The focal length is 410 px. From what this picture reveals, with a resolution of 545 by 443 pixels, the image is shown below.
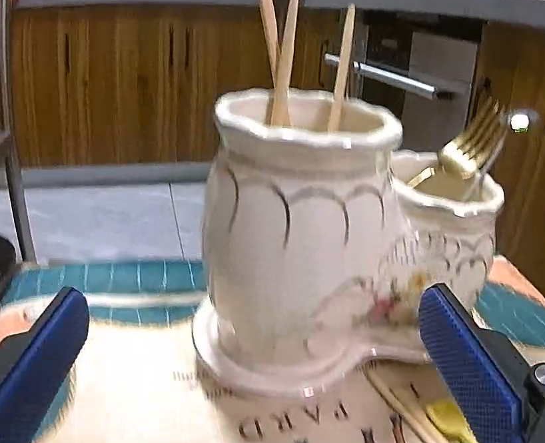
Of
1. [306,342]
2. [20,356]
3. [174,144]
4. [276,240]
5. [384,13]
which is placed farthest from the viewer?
[174,144]

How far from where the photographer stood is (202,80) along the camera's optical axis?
1511 mm

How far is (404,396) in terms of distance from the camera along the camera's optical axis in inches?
8.86

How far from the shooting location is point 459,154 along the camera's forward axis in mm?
243

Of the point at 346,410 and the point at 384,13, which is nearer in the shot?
the point at 346,410

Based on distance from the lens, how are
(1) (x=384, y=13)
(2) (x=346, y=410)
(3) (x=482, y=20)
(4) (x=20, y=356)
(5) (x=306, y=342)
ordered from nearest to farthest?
(4) (x=20, y=356) → (5) (x=306, y=342) → (2) (x=346, y=410) → (3) (x=482, y=20) → (1) (x=384, y=13)

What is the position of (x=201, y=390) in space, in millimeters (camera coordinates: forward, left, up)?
(218, 39, -97)

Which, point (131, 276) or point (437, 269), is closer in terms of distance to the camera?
point (437, 269)

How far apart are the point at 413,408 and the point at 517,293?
174 mm

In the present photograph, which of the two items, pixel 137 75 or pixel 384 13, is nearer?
pixel 384 13

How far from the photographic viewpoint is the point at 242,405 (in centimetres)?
21.2

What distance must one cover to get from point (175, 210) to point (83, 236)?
1.187ft

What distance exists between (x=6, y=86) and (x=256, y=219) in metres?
0.822

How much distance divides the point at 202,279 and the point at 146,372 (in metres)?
0.091

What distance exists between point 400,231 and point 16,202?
0.909 m

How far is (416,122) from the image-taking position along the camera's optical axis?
2.635 ft

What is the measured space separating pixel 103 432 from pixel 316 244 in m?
0.146

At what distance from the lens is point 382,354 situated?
0.228 meters

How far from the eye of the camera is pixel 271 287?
169 millimetres

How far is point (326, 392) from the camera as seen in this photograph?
0.227 m

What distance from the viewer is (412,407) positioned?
0.217 m

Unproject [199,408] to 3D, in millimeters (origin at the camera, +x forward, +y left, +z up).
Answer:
(207, 38, -104)

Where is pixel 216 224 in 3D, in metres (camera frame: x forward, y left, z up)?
(0.176, 0.024, -0.002)
